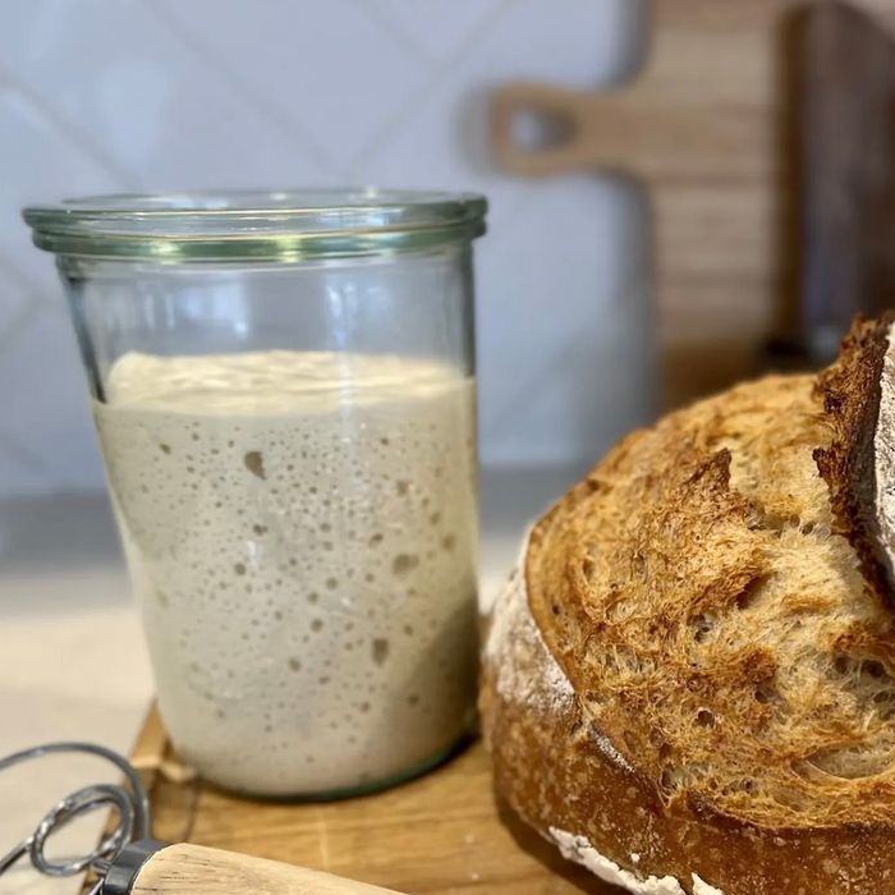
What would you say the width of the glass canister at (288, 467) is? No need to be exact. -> 90mm
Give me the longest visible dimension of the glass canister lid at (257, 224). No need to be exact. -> 105mm
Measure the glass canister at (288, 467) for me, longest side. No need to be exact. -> 150mm
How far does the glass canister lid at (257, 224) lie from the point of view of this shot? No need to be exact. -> 384mm
